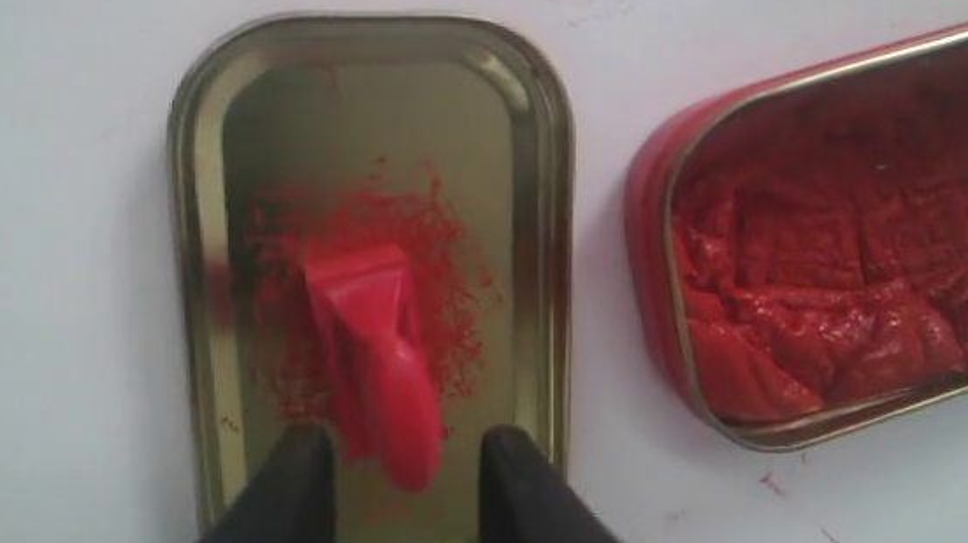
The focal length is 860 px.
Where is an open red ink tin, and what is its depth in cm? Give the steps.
Location: (828, 253)
Edge pixels: (778, 79), (872, 422)
Size in the image = √((872 - 778)² + (422 - 79)²) = 356 px
Real size ≈ 8.8 cm
Distance from the camera = focal length · real size / size in the image = 860 · 8.8 / 356 = 21.3 cm
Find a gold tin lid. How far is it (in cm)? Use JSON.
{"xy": [540, 181], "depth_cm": 20.3}
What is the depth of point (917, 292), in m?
0.22
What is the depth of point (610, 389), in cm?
21.5
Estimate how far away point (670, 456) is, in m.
0.22
